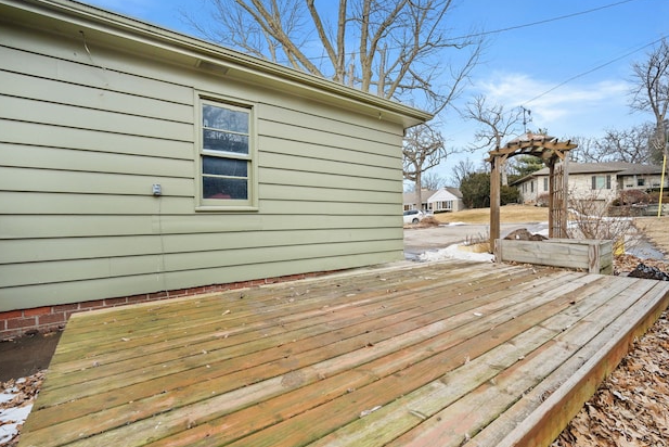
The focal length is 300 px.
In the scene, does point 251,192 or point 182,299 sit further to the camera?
point 251,192

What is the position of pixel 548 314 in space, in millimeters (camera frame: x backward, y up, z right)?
(-2112, -632, 1490)

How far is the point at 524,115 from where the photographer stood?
25521 mm

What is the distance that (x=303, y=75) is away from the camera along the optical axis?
3735 millimetres

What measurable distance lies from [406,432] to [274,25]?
11.3 m

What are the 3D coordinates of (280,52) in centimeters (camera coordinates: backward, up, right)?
(-1058, 592, -188)

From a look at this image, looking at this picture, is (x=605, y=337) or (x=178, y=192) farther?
(x=178, y=192)

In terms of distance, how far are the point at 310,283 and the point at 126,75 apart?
8.84ft

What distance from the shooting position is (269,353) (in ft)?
5.05

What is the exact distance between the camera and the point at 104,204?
2.82m

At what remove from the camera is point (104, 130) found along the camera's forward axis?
2823mm

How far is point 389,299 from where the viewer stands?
2470 millimetres

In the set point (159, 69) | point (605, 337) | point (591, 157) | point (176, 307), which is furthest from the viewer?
point (591, 157)

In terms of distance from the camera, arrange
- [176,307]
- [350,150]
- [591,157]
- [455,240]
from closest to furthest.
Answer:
1. [176,307]
2. [350,150]
3. [455,240]
4. [591,157]

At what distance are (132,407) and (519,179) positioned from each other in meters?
35.6

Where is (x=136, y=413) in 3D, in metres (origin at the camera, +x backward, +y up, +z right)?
(-1.06, -0.67, -0.70)

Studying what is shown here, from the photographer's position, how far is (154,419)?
40.5 inches

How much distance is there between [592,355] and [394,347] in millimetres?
996

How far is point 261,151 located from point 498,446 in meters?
3.45

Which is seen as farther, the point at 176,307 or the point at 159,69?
the point at 159,69

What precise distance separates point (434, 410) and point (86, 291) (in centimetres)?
311

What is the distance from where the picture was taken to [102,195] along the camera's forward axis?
2809mm

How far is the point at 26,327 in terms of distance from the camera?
2.53m
